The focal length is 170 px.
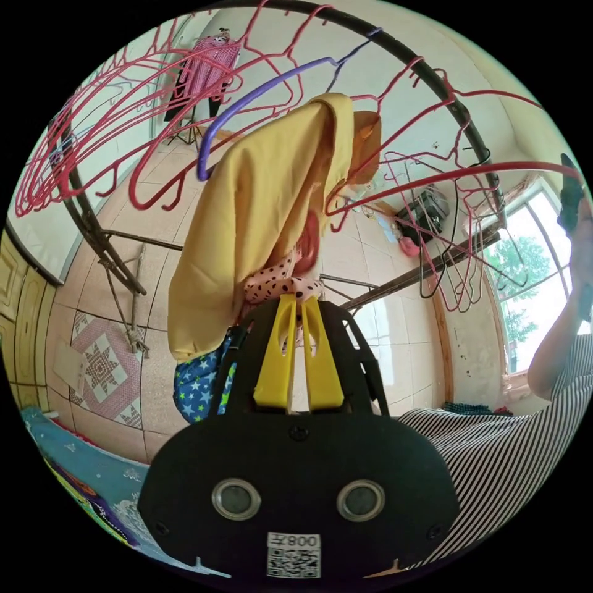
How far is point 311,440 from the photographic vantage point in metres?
0.045

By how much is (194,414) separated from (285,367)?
60.7 cm

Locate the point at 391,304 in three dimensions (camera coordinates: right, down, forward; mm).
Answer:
(1216, 30, 2086)

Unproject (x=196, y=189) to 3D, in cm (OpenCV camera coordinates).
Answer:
(-96.8, -106.3, 125.9)

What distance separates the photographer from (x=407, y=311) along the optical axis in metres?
2.241

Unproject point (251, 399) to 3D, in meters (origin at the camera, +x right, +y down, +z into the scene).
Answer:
(-0.019, 0.039, 0.062)

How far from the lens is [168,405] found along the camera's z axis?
81.8 centimetres

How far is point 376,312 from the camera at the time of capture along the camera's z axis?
191.8 centimetres

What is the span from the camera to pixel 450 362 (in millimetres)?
2356

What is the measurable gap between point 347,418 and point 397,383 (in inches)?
92.39

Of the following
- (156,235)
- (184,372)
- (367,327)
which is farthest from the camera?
(367,327)

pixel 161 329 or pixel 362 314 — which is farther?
pixel 362 314

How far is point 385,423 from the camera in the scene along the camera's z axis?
0.047 meters

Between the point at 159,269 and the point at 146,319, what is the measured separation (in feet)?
1.199

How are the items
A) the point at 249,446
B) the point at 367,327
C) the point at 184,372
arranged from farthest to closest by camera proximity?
the point at 367,327
the point at 184,372
the point at 249,446

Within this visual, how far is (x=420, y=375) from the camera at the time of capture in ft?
6.812

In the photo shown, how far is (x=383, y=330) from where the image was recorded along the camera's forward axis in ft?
6.248

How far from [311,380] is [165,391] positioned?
1.280 metres

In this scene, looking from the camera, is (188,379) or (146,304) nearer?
(188,379)

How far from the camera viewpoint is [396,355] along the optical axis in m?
1.915

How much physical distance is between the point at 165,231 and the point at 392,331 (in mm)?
2566
